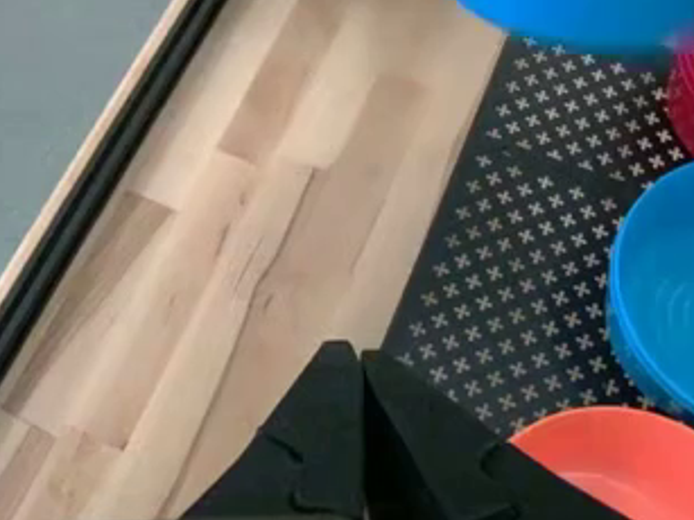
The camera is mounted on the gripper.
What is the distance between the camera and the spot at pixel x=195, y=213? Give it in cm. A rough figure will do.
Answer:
51
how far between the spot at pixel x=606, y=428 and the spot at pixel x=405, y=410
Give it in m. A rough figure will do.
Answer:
0.22
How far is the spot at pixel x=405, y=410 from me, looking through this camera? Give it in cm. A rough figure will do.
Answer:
8
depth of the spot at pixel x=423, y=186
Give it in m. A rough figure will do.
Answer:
0.52
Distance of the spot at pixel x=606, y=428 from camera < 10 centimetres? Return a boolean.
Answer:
False
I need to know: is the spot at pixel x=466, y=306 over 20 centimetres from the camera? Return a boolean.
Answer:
True
